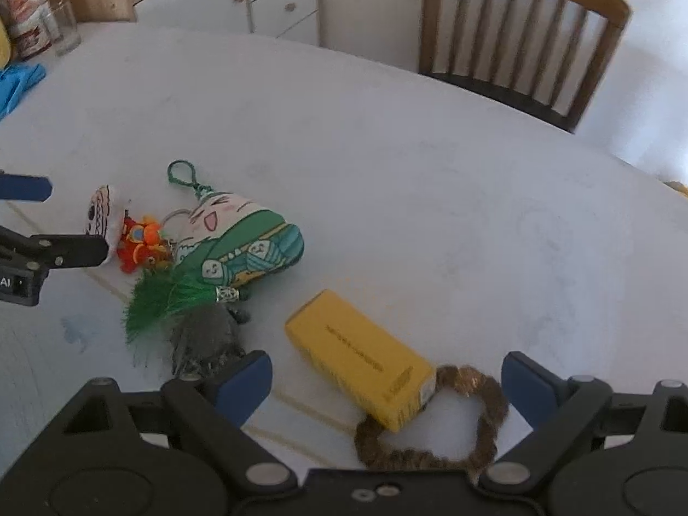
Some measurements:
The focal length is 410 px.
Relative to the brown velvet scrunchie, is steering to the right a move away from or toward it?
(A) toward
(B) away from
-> (A)
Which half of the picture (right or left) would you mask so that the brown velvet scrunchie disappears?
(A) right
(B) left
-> (A)
